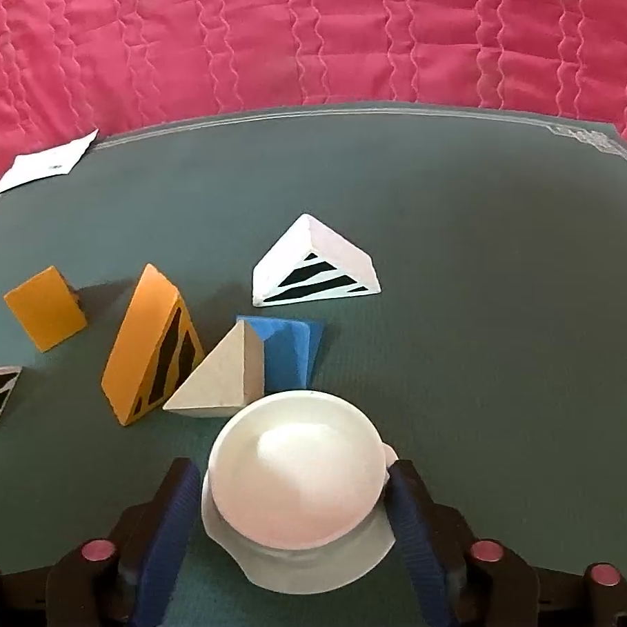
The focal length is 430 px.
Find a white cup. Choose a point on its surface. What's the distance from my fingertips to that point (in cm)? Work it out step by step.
Where the fingertips would meet: pixel (293, 474), depth ≈ 12.9 cm
White cup: pixel (298, 463), depth ≈ 11.9 cm
Ahead = object depth - fingertip depth = 11.9 - 12.9 = -1.0 cm
Right of the fingertips ≈ 0.1 cm
Down from the fingertips ≈ -0.6 cm
Total distance = sqrt(ahead^2 + right^2 + down^2) = sqrt((-1.0)^2 + 0.1^2 + (-0.6)^2) = 1.2 cm
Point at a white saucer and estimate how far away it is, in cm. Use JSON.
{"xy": [321, 570], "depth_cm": 11.0}
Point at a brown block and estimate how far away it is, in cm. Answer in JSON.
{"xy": [45, 308], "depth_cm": 18.2}
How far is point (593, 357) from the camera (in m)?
0.151
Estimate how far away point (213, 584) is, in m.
0.115
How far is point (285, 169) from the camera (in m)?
0.298
